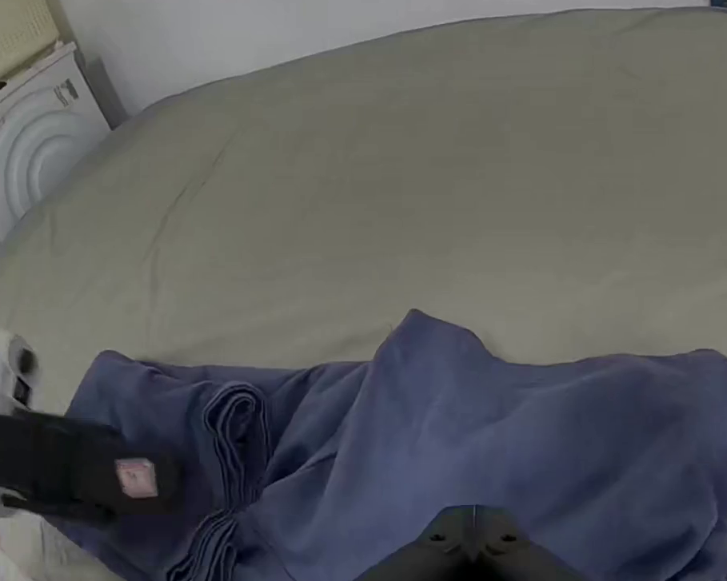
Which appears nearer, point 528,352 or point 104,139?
point 528,352

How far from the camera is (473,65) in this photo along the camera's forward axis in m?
0.604

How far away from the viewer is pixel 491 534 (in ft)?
0.276

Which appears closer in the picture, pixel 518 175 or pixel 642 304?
pixel 642 304

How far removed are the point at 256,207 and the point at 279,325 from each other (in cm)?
19.1

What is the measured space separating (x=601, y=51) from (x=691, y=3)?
51.3 centimetres

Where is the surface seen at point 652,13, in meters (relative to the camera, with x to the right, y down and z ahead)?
(0.525, -0.564, 0.658)

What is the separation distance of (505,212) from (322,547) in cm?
25.9

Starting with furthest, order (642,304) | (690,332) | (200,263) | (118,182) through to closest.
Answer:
1. (118,182)
2. (200,263)
3. (642,304)
4. (690,332)

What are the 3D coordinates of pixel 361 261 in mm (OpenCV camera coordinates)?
(-2, -21, 340)

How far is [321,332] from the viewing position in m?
0.301

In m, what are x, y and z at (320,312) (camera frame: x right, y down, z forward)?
(-0.030, 0.015, 0.316)

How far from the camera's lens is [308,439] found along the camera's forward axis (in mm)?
222

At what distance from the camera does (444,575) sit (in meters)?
0.071

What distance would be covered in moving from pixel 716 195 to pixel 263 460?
355 millimetres

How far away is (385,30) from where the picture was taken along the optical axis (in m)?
1.033

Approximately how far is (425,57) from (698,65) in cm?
44.5

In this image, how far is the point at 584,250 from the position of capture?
272 millimetres

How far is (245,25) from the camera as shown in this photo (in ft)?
3.742

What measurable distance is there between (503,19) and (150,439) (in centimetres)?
96.3

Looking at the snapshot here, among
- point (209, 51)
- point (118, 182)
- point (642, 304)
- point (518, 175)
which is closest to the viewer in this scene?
point (642, 304)

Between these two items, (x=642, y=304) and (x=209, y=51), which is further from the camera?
(x=209, y=51)

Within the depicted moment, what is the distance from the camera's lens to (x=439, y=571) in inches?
2.84
